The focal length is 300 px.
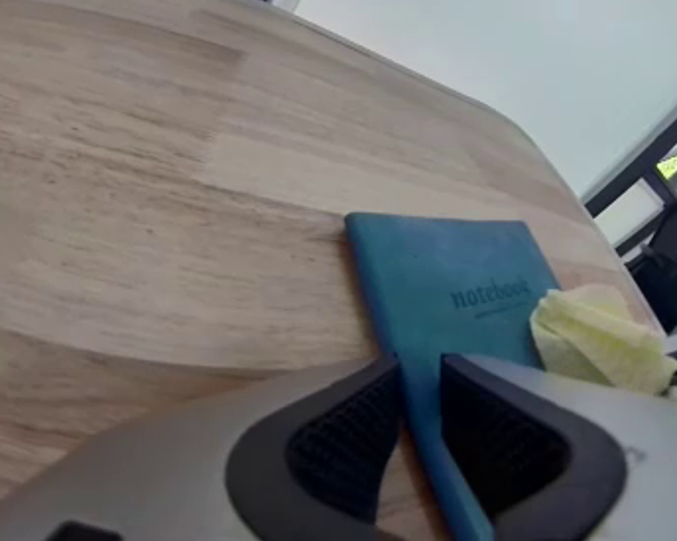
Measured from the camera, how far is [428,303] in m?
0.130

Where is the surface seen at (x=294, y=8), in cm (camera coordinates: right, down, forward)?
(-14.9, -63.3, 57.9)

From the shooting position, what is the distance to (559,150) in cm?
91.2

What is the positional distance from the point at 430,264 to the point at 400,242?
1.8 centimetres

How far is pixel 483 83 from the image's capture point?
2.344ft

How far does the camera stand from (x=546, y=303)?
13.7 centimetres

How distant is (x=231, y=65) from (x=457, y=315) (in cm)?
22.6

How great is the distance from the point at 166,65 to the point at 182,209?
0.403 ft

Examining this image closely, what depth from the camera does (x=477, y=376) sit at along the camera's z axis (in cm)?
8.7

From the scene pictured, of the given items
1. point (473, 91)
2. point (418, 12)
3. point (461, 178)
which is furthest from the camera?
point (473, 91)

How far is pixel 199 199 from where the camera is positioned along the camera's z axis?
12.7 centimetres

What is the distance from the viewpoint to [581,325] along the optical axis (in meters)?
0.117

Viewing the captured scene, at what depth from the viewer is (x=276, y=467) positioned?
58mm

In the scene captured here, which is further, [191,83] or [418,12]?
[418,12]

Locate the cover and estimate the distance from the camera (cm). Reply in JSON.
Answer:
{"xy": [455, 286], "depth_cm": 14.1}

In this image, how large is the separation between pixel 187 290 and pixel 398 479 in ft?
0.316

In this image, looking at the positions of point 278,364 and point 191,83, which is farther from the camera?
point 191,83

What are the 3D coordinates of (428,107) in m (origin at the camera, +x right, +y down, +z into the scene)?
(0.099, -0.190, 0.301)
